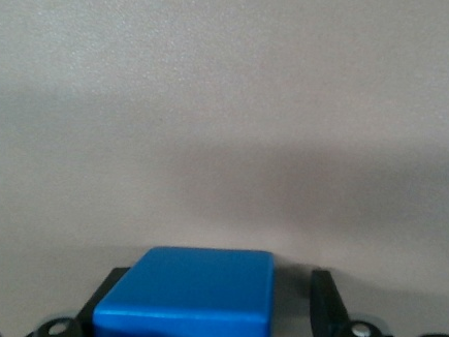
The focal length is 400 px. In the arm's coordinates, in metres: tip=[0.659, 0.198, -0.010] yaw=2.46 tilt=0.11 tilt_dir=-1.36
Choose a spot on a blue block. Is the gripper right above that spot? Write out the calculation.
Blue block: pixel (188, 315)
Spot straight below the gripper: (225, 287)
Error right in the picture ≈ -0.004 m
Error up in the picture ≈ 0.014 m, after correcting for the viewing angle (in raw pixels, the point is below the landing spot)
Picture right, in the arm's axes = (cos(yaw), sin(yaw)) = (cos(2.46), sin(2.46)) = (-0.777, 0.630)
Picture up, in the arm's axes = (-sin(yaw), cos(yaw)) = (-0.630, -0.777)
Move = error right × picture right + error up × picture up = -0.004 × (-0.777, 0.630) + 0.014 × (-0.630, -0.777) = (-0.006, -0.013) m
New position = tip + move = (0.659, 0.198) + (-0.006, -0.013) = (0.653, 0.185) m
Distance to move = √((-0.006)² + (-0.013)²) = 0.014 m
Lined up (within 0.02 m)? 0.014 < 0.02, so yes
